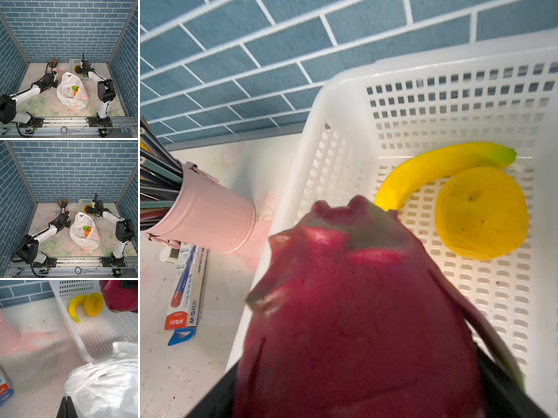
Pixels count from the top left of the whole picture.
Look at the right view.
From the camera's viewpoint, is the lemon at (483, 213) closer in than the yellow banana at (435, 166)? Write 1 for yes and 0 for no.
1

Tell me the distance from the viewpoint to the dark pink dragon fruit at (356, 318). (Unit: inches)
~2.6 inches

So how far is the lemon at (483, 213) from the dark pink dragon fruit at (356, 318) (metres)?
~0.156 metres

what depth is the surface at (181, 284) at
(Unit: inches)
~14.8 inches

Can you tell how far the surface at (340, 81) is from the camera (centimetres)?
~24.8 centimetres

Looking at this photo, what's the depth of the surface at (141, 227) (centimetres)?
~28.4 centimetres

